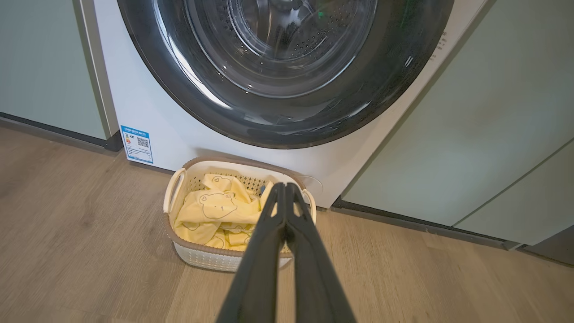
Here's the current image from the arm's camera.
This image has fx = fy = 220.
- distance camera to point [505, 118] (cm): 45.9
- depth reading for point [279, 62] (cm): 41.8
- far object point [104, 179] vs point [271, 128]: point [104, 179]
